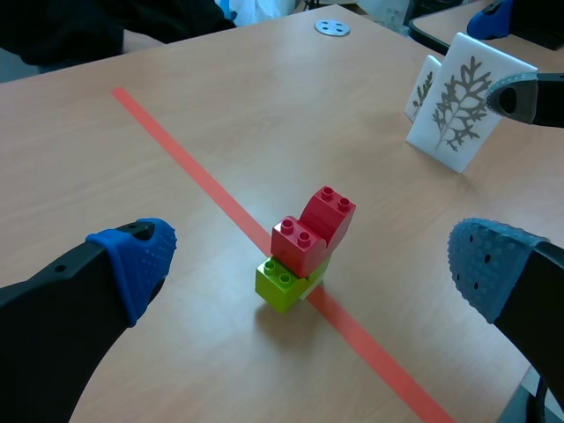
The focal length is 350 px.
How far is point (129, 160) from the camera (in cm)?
39.4
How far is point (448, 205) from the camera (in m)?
0.400
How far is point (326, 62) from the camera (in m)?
0.565
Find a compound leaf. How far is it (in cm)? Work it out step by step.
Location: (463, 115)
Endpoints: (448, 146), (477, 62)
Apparent size = √((477 − 448)² + (146 − 62)²) = 89 px
Physical size ≈ 10.0 cm
Distance from the camera = focal length × physical size ÷ apparent size = 350 × 10.0 ÷ 89 = 39.3 cm
